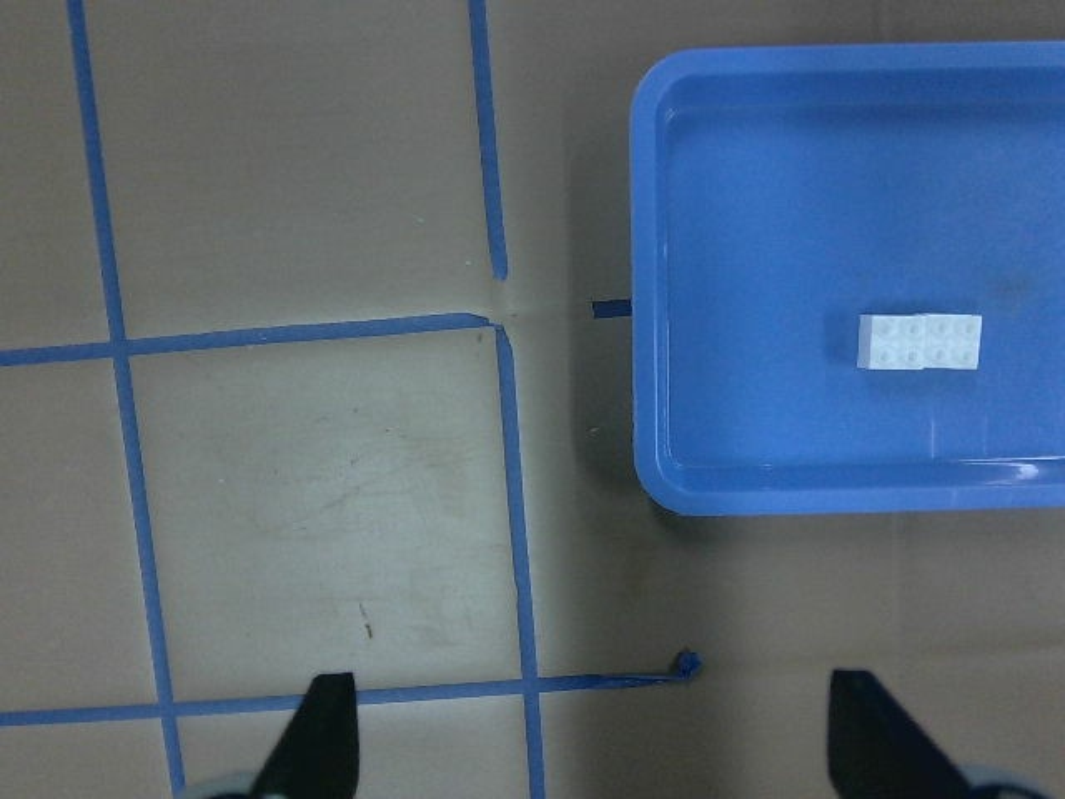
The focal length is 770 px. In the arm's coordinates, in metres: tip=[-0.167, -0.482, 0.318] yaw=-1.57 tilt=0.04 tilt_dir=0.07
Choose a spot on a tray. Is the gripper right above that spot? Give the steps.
Tray: pixel (819, 187)
Where the gripper would land: (562, 457)
Offset right in the picture ~ 0.157 m
Offset up in the picture ~ 0.162 m
Picture right, in the arm's axes = (cos(yaw), sin(yaw)) = (cos(-1.57), sin(-1.57)) = (0.001, -1.000)
Picture up, in the arm's axes = (-sin(yaw), cos(yaw)) = (1.000, 0.001)
Move = offset right * picture right + offset up * picture up = 0.157 * (0.001, -1.000) + 0.162 * (1.000, 0.001) = (0.162, -0.157) m
New position = tip + move = (-0.167, -0.482) + (0.162, -0.157) = (-0.005, -0.639) m
Length of the move = sqrt(0.162**2 + (-0.157)**2) = 0.226 m
Lined up (within 0.02 m)? 0.226 >= 0.02, so no
